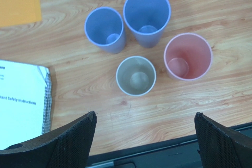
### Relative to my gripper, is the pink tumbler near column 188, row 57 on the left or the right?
right

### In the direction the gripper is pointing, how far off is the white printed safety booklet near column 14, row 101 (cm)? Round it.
around 18 centimeters

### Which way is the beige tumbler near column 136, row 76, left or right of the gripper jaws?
left

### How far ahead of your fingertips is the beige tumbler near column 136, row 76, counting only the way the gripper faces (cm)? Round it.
around 24 centimeters

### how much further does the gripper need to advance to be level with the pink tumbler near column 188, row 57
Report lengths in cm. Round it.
around 25 centimeters

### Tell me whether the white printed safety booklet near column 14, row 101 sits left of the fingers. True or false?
true

